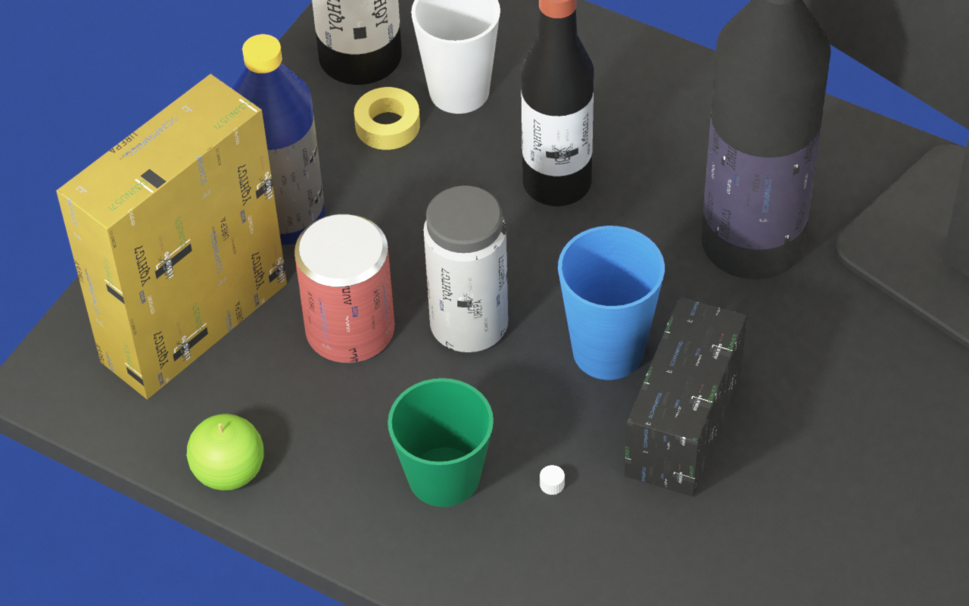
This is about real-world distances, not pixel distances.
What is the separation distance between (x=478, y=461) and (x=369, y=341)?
6.59 inches

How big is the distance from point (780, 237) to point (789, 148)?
110 mm

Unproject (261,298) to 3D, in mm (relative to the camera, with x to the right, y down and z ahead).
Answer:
(-186, -4, 1952)

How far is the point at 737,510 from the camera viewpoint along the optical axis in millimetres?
1825

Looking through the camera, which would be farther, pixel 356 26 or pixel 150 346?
pixel 356 26

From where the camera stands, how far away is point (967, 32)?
180.4 centimetres

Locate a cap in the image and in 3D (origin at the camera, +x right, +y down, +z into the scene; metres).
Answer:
(552, 479), at (0.053, 0.138, 1.830)

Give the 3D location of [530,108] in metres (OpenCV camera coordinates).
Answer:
(0.038, -0.161, 1.934)

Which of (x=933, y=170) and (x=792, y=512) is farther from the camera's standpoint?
(x=933, y=170)

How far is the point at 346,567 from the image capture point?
180.1 centimetres

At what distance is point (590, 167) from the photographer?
2.01 metres

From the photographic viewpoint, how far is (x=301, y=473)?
73.01 inches

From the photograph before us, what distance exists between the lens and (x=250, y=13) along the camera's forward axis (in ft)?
11.19

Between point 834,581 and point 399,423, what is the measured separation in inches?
13.96

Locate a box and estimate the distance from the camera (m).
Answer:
(176,234), 1.802 m

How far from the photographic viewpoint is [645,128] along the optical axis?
2.07 m

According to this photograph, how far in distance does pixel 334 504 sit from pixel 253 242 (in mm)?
227

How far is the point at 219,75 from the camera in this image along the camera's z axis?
3.34m

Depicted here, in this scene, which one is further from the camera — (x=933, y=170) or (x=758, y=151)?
(x=933, y=170)
